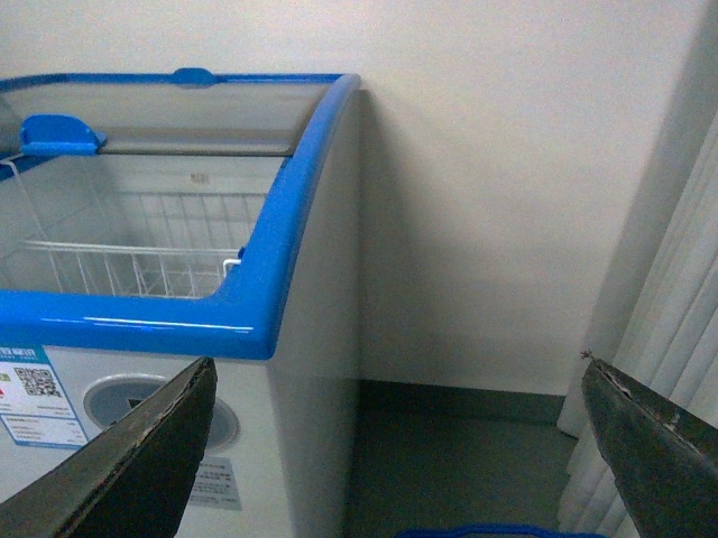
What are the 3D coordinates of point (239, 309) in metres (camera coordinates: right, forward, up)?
(-0.074, 0.276, -0.022)

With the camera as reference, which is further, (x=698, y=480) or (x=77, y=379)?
(x=77, y=379)

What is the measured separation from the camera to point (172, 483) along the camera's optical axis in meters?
0.082

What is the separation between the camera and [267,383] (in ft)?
0.952

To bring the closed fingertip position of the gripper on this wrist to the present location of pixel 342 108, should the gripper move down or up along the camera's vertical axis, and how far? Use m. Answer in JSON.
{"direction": "up", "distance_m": 0.228}

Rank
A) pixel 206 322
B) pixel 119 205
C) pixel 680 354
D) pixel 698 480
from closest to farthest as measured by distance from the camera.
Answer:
pixel 698 480 → pixel 206 322 → pixel 680 354 → pixel 119 205

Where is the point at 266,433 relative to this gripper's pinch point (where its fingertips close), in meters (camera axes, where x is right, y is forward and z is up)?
(-0.074, 0.215, -0.090)

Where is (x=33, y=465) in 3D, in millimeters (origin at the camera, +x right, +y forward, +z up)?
(-274, 372, -161)

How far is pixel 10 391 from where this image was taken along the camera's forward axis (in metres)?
0.324

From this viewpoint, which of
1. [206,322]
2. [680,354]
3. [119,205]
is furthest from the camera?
[119,205]

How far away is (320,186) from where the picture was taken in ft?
1.372

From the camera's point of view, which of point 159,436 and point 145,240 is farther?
point 145,240

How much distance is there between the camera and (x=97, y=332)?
0.281 meters

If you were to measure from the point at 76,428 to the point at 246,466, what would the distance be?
0.133m

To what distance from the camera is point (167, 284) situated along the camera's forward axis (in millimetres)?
758

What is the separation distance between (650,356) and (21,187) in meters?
0.932

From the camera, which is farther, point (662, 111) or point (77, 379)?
point (662, 111)

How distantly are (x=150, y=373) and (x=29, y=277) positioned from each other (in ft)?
1.639

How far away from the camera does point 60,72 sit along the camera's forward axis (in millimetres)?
786

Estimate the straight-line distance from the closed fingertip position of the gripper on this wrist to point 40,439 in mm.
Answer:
378

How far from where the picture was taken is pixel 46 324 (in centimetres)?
28.2

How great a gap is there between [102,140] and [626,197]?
2.589 feet

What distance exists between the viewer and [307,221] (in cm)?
37.2

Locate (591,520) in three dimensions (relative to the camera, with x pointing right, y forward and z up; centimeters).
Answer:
(42.5, 80.9, -45.1)

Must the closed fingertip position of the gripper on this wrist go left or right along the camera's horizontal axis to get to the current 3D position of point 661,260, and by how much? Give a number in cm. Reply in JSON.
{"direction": "right", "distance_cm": 42.6}

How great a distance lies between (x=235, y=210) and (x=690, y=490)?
838 mm

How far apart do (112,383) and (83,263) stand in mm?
465
